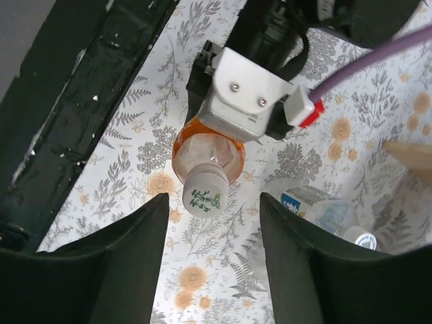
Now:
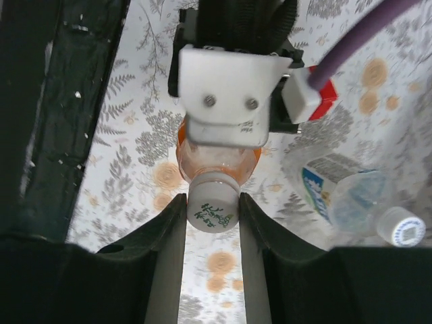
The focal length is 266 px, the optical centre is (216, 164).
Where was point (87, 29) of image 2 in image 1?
[118, 46]
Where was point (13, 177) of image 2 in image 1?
[9, 162]
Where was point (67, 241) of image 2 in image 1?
[46, 236]
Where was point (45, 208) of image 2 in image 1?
[32, 199]
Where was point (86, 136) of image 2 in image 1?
[93, 135]
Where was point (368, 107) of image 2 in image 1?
[334, 155]
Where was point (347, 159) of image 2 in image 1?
[319, 190]
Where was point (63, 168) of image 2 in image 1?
[63, 162]
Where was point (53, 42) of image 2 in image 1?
[86, 50]
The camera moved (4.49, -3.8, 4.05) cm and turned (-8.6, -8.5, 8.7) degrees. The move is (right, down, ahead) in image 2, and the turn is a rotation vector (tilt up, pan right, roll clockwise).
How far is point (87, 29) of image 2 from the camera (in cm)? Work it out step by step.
Same point in image 1: (118, 46)
Lens distortion: small
Without the rotation = (118, 46) rotated by (8.6, 8.5, -8.7) degrees = (135, 16)
Parallax in x = 135 - 87 = 48 px
Pixels from centre = 135 - 216 = -81 px
Depth = (focal length · move right - pixels from centre · move ahead) / parallax = (266 · 4.49 - (-81) · 4.05) / 48 = (1194.34 - (-328.05)) / 48 = 1522.39 / 48 = 31.7 cm
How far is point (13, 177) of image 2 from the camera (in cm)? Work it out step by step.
Same point in image 1: (9, 162)
Lens distortion: small
Without the rotation = (9, 162) rotated by (8.6, 8.5, -8.7) degrees = (64, 150)
Parallax in x = 64 - 13 = 51 px
Pixels from centre = 64 - 216 = -152 px
Depth = (focal length · move right - pixels from centre · move ahead) / parallax = (266 · 4.49 - (-152) · 4.05) / 51 = (1194.34 - (-615.6)) / 51 = 1809.94 / 51 = 35.5 cm
